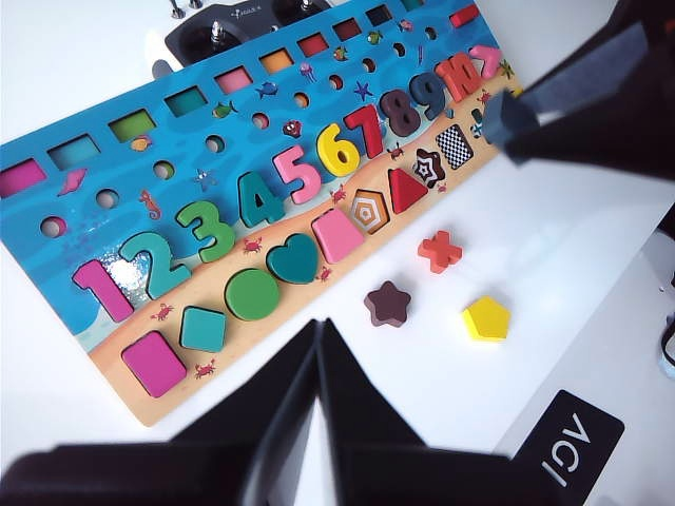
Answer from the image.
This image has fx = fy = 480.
**how far ahead of the gripper tips is the yellow pentagon along its axis
Give it in centimetres.**
19.9 cm

**Work out how far left or right the brown star block near (387, 303) is from the claw. Give it in centimetres.**
right: 2.9 cm

**What is the projected distance from the fingertips to the brown star block near (387, 303) along the approach direction in centimetres?**
18.3 cm

**The yellow pentagon sideways from the fingers: how far in centimetres?**
right: 10.6 cm

